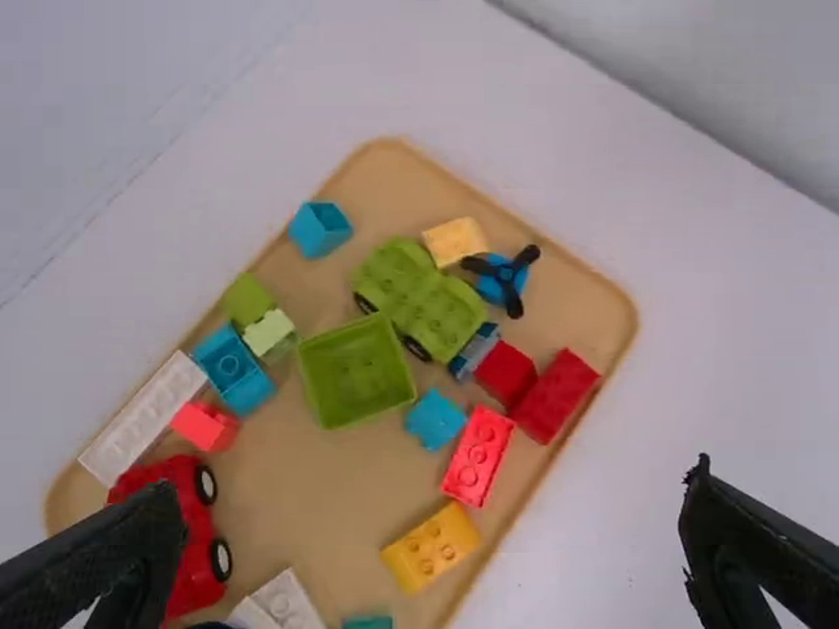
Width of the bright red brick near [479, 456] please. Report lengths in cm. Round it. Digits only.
3
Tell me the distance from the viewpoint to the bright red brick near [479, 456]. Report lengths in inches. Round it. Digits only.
14
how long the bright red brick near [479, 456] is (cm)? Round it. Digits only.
6
